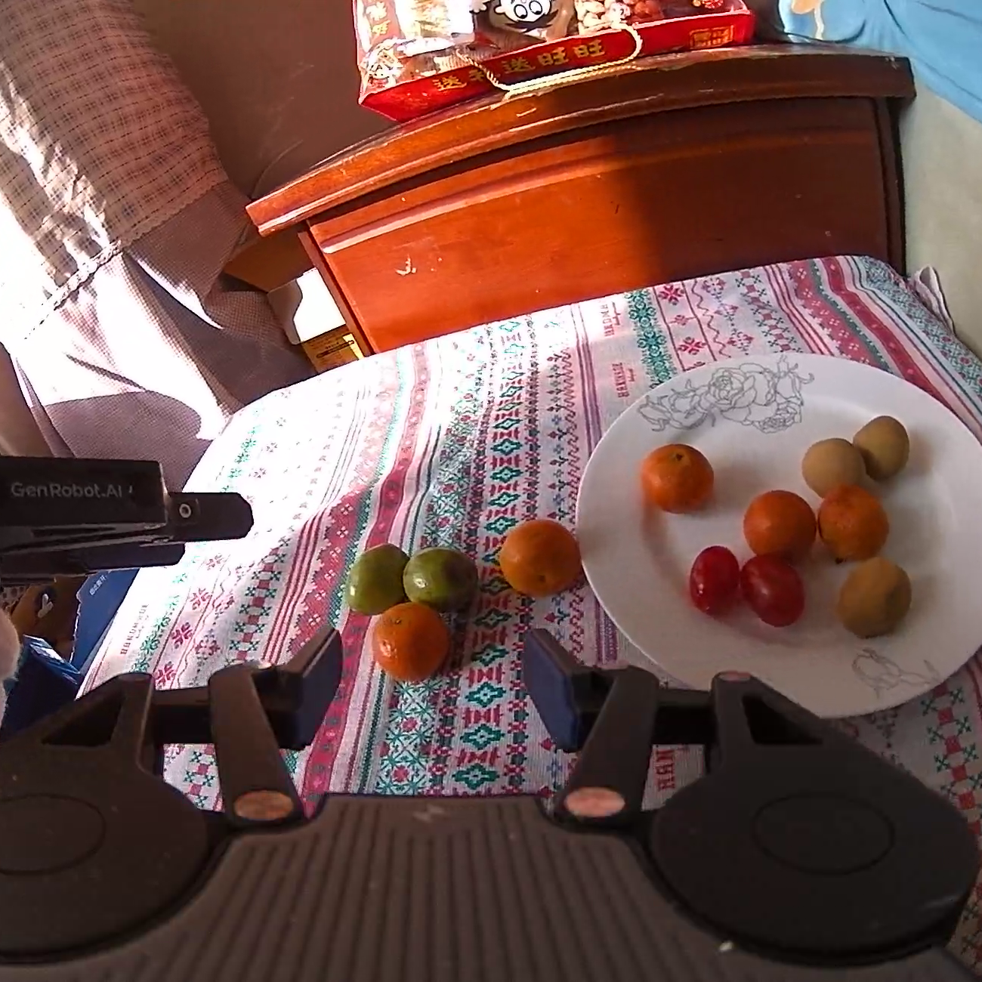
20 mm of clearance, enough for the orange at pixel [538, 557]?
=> no
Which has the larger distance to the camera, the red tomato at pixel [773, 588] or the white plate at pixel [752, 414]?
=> the white plate
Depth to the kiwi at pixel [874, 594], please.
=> 144 mm
